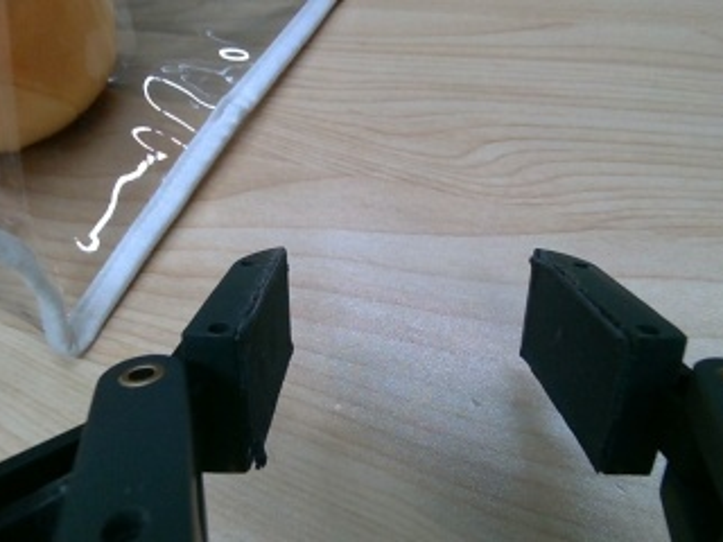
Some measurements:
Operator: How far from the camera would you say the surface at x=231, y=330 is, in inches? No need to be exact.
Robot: Estimated at 3 inches.
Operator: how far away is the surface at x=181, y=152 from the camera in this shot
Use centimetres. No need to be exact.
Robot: It's roughly 19 centimetres from the lens.
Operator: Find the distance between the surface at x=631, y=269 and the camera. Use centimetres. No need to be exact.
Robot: About 13 centimetres from the camera.
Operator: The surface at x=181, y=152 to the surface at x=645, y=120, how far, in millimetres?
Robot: Around 161 millimetres.
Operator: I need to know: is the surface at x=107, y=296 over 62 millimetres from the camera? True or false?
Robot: true
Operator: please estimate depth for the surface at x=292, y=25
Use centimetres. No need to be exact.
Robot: That's 21 centimetres.
